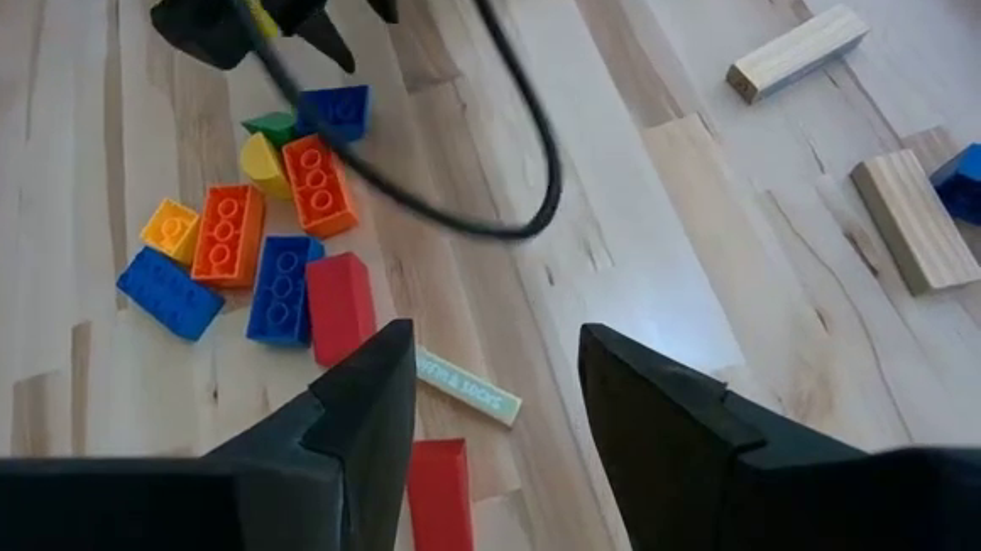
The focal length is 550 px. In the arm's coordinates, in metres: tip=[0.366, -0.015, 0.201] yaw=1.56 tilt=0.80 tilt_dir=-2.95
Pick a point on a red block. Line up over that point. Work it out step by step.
Red block: pixel (335, 274)
Spot straight below the gripper: (545, 438)
Gap right in the image ≈ -0.110 m
Gap up in the image ≈ 0.087 m
Image right, in the arm's axes = (cos(yaw), sin(yaw)) = (cos(1.56), sin(1.56)) = (0.011, 1.000)
Image up, in the arm's axes = (-sin(yaw), cos(yaw)) = (-1.000, 0.011)
Move = gap right × image right + gap up × image up = -0.110 × (0.011, 1.000) + 0.087 × (-1.000, 0.011) = (-0.088, -0.109) m
Goal = tip + move = (0.366, -0.015) + (-0.088, -0.109) = (0.278, -0.124) m
Length of the move = √((-0.088)² + (-0.109)²) = 0.140 m
Lined up before the move (within 0.02 m)? 0.140 ≥ 0.02, so no
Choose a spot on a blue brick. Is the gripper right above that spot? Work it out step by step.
Blue brick: pixel (156, 283)
Spot straight below the gripper: (545, 438)
Gap right in the image ≈ -0.233 m
Gap up in the image ≈ 0.092 m
Image right, in the arm's axes = (cos(yaw), sin(yaw)) = (cos(1.56), sin(1.56)) = (0.011, 1.000)
Image up, in the arm's axes = (-sin(yaw), cos(yaw)) = (-1.000, 0.011)
Move = gap right × image right + gap up × image up = -0.233 × (0.011, 1.000) + 0.092 × (-1.000, 0.011) = (-0.095, -0.232) m
Goal = tip + move = (0.366, -0.015) + (-0.095, -0.232) = (0.271, -0.247) m
Length of the move = √((-0.095)² + (-0.232)²) = 0.251 m
Lined up (within 0.02 m)? 0.251 ≥ 0.02, so no
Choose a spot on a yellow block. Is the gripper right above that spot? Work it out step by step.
Yellow block: pixel (171, 232)
Spot straight below the gripper: (545, 438)
Gap right in the image ≈ -0.231 m
Gap up in the image ≈ 0.128 m
Image right, in the arm's axes = (cos(yaw), sin(yaw)) = (cos(1.56), sin(1.56)) = (0.011, 1.000)
Image up, in the arm's axes = (-sin(yaw), cos(yaw)) = (-1.000, 0.011)
Move = gap right × image right + gap up × image up = -0.231 × (0.011, 1.000) + 0.128 × (-1.000, 0.011) = (-0.131, -0.230) m
Goal = tip + move = (0.366, -0.015) + (-0.131, -0.230) = (0.235, -0.245) m
Length of the move = √((-0.131)² + (-0.230)²) = 0.265 m
Lined up (within 0.02 m)? 0.265 ≥ 0.02, so no
